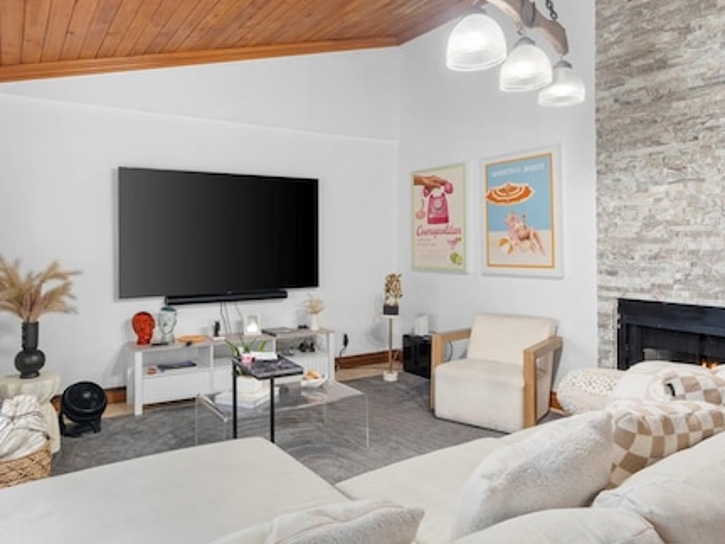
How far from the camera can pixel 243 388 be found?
3.30 m

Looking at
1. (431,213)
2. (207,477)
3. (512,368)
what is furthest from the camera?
(431,213)

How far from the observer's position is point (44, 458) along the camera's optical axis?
2.56 m

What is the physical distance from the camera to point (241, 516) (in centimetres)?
158

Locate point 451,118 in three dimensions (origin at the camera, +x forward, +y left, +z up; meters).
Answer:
(5.04, -0.80, 1.39)

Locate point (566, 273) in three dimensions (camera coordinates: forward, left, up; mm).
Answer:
(4156, -1462, -4)

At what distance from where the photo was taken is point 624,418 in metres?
1.52

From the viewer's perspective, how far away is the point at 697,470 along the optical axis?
1.23 metres

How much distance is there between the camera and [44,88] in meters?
3.85

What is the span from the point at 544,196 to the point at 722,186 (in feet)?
3.89

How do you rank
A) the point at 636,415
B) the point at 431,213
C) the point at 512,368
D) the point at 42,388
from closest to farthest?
the point at 636,415
the point at 42,388
the point at 512,368
the point at 431,213

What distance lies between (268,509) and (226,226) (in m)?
3.29

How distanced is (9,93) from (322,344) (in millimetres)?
3179

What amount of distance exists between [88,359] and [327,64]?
335cm

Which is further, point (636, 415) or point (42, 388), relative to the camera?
point (42, 388)

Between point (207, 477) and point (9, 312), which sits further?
point (9, 312)

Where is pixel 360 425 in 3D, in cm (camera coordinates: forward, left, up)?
(383, 2, -103)

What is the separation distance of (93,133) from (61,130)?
0.74 ft

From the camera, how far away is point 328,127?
5256mm

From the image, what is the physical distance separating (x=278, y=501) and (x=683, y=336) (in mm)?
2890

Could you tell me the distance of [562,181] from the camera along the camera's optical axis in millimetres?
4150

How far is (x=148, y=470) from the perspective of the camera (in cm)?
187

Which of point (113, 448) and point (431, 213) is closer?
point (113, 448)
